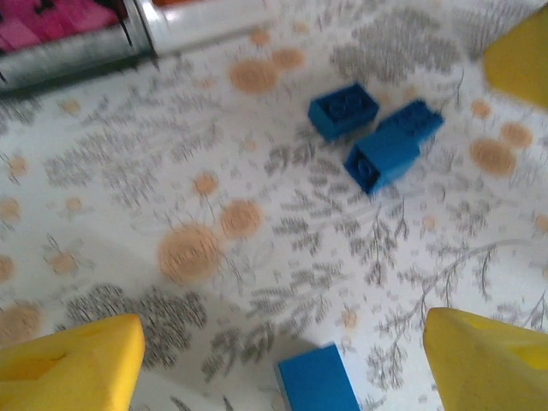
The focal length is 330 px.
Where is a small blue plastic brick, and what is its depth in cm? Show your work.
Pixel: (345, 110)
Edge pixels: (314, 124), (372, 97)
Span in the image = sqrt((372 - 314)^2 + (124 - 97)^2) = 64 px
Physical span: about 5.3 cm
Distance = focal length * physical span / span in the image = 330 * 5.3 / 64 = 27.3 cm
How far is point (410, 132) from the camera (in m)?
0.259
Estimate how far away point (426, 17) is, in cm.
37.0
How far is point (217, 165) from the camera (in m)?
0.254
